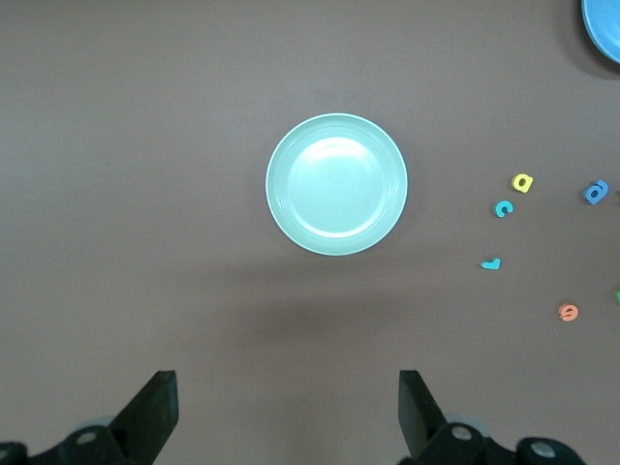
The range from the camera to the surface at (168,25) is 0.515 meters.
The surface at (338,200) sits 0.546 meters from the camera.
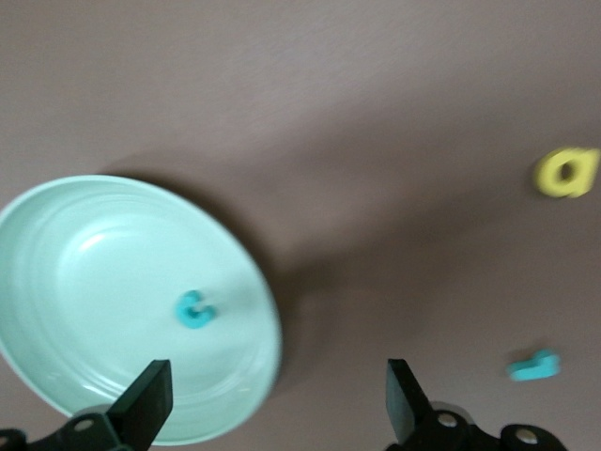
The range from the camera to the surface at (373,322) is 0.240 meters.
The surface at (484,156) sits 0.201 meters from the camera.
